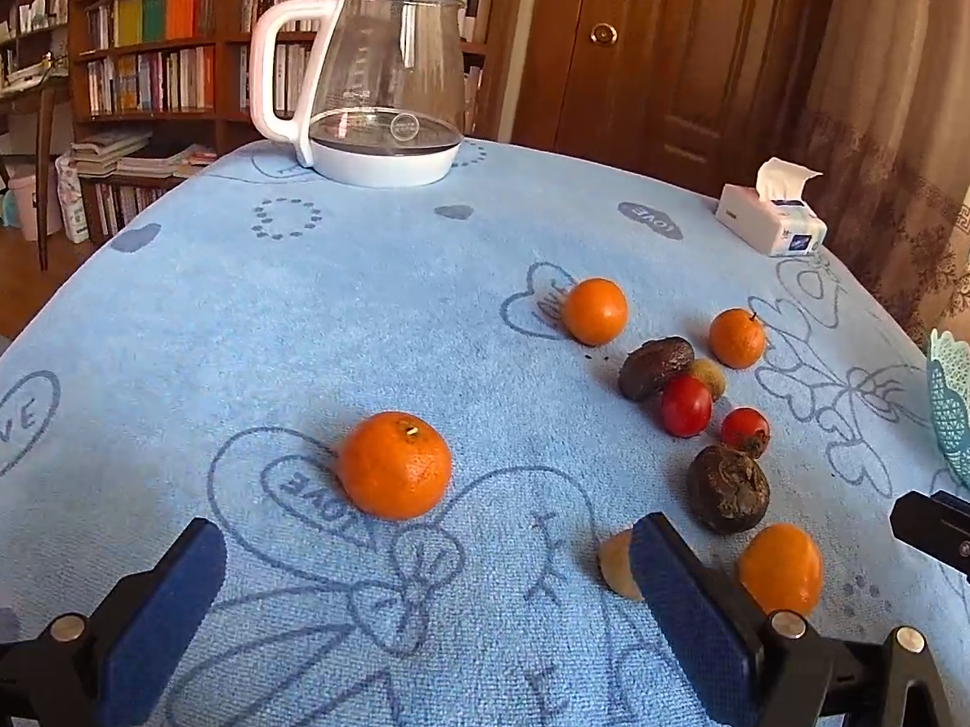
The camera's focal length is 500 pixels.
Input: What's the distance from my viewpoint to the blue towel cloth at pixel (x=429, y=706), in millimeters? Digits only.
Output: 125
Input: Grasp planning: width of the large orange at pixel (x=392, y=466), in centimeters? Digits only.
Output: 3.8
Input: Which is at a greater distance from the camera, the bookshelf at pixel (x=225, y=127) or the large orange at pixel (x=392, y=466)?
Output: bookshelf
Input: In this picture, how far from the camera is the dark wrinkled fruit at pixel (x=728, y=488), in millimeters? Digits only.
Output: 181
